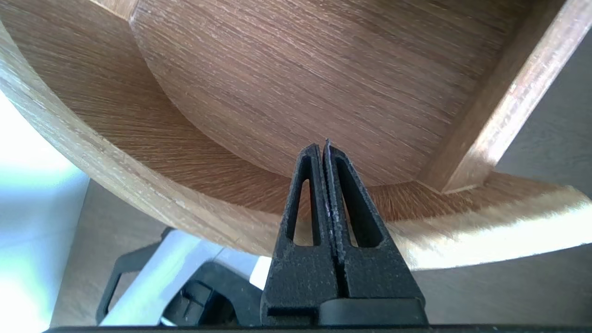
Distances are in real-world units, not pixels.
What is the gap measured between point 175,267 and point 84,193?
0.497 metres

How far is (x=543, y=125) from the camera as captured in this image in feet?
1.815

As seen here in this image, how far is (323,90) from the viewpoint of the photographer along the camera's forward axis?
0.192 m

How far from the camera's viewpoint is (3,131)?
562mm

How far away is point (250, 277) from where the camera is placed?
435 millimetres

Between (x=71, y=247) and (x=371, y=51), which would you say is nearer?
(x=371, y=51)

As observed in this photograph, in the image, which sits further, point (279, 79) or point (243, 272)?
point (243, 272)

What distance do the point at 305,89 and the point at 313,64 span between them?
0.060 ft

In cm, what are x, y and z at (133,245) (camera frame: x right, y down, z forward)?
(-42.3, 20.2, 76.1)

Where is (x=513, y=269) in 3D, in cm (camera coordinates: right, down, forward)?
(42.4, 20.1, 57.7)

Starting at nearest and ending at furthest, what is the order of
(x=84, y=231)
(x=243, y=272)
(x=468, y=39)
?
(x=468, y=39)
(x=243, y=272)
(x=84, y=231)

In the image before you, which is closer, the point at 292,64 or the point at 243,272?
the point at 292,64

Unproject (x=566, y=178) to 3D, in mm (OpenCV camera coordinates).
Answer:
(502, 22, 548)

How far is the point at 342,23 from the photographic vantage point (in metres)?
0.201

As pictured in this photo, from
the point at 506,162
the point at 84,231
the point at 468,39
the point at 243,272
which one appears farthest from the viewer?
the point at 84,231

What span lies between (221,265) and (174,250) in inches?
3.35

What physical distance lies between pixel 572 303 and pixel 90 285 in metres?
1.137

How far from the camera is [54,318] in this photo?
0.862 metres

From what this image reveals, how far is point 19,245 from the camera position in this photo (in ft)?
2.205

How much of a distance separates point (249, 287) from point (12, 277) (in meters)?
0.651

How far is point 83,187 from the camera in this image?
0.769 meters

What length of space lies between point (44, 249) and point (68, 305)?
0.759 ft

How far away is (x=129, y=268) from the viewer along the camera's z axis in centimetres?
51.0
